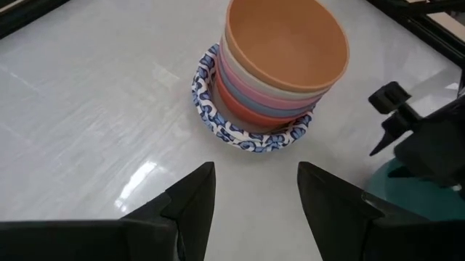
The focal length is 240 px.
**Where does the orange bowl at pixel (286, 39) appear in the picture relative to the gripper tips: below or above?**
The orange bowl at pixel (286, 39) appears above the gripper tips in the picture.

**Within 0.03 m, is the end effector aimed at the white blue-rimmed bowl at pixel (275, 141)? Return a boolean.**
False

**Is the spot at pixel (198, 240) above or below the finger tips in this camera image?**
In the camera image, the spot at pixel (198, 240) is below the finger tips.

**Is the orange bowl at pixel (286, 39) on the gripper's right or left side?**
The orange bowl at pixel (286, 39) lies to the gripper's right.

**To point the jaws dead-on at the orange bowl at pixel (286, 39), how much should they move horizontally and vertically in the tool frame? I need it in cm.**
In the gripper's own frame, pointing the fingers straight at the orange bowl at pixel (286, 39) calls for a shift of 5.9 cm right and 6.5 cm up.

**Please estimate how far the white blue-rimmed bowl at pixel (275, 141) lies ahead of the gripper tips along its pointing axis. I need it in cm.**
Depth-wise, along the approach, the white blue-rimmed bowl at pixel (275, 141) lies in front of the fingers by 19.6 cm.

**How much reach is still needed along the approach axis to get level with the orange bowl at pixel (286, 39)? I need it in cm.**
Counting only the direction the gripper points, the orange bowl at pixel (286, 39) is ahead of the jaw tips by 24.1 cm.

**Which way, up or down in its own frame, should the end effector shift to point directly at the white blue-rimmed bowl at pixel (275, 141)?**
In gripper coordinates, the vertical direction toward the white blue-rimmed bowl at pixel (275, 141) is down.

